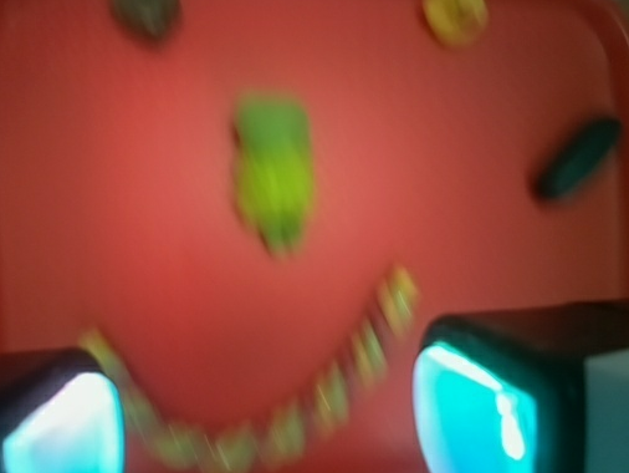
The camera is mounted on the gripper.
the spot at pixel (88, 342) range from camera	201 mm
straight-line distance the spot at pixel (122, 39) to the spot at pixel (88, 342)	161 mm
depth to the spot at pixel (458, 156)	244 mm
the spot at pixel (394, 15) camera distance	234 mm
